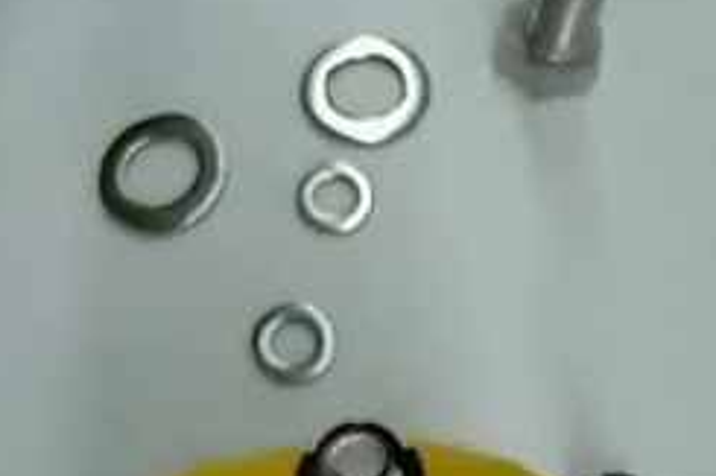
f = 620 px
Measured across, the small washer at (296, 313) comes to 1.9 centimetres.
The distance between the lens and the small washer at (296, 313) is 14.4 centimetres.
